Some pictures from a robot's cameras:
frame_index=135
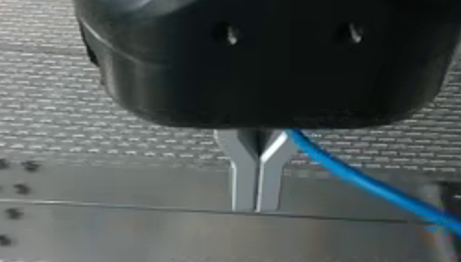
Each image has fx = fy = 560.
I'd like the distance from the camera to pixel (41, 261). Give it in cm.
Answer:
49.4
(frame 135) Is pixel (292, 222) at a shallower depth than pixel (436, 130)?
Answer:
yep
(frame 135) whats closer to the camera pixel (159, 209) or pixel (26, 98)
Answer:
pixel (159, 209)
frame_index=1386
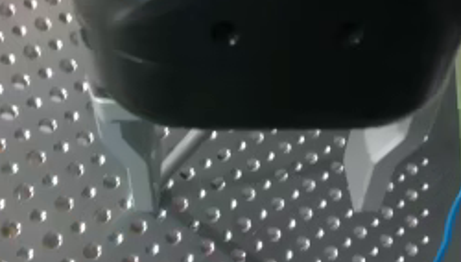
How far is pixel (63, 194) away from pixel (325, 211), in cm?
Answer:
16.0
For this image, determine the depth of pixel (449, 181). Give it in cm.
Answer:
40.7
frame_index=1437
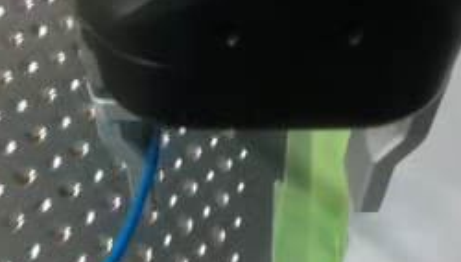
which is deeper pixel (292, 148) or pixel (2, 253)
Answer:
pixel (292, 148)
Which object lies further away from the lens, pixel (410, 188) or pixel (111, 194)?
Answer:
pixel (410, 188)
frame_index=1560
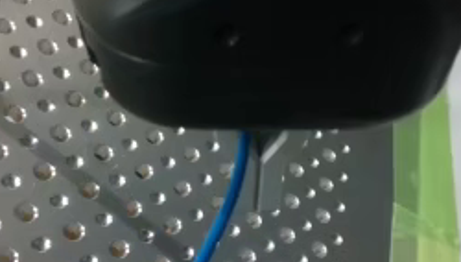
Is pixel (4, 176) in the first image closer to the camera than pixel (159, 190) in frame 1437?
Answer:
nope
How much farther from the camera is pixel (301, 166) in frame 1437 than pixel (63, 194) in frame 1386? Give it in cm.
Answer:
5.1
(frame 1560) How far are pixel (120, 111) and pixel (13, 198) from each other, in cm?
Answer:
6.7
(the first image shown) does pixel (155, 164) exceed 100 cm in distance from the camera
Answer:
nope
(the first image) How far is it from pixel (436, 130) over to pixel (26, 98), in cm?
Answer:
46.6
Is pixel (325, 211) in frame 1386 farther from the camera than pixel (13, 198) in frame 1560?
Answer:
yep
